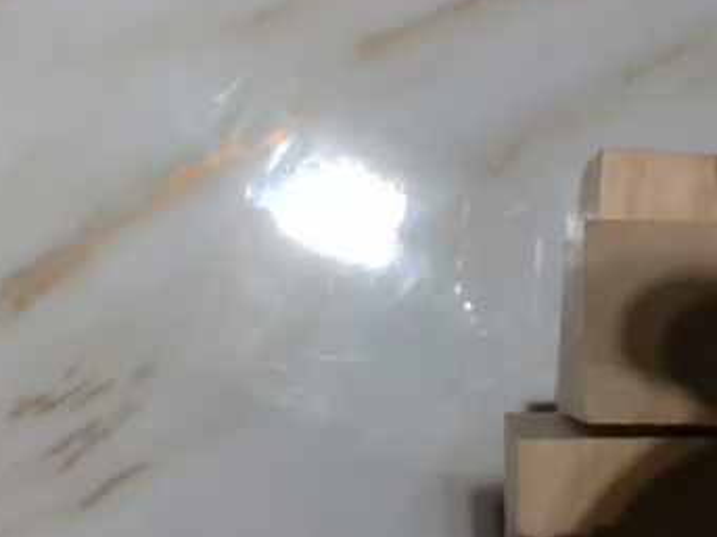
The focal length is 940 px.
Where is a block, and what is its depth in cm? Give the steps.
Pixel: (678, 312)
Edges: (674, 425), (679, 223)
Size in the image = sqrt((679 - 674)^2 + (425 - 223)^2) = 202 px
True size: about 4.7 cm
Depth = focal length * true size / size in the image = 940 * 4.7 / 202 = 21.9 cm
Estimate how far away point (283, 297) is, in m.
0.323
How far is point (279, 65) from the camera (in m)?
0.316
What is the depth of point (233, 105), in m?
0.318
